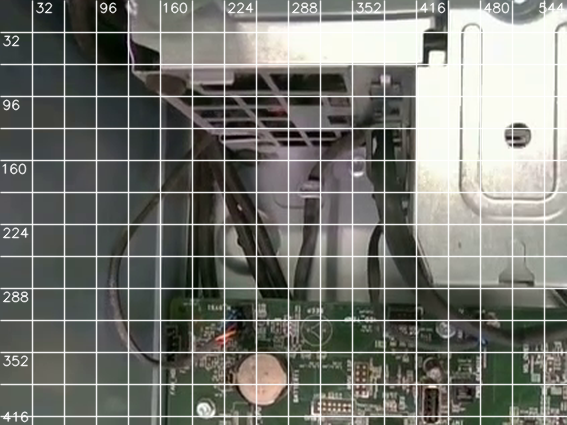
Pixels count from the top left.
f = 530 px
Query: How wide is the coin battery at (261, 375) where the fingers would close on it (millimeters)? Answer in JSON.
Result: {"answer_mm": 22}
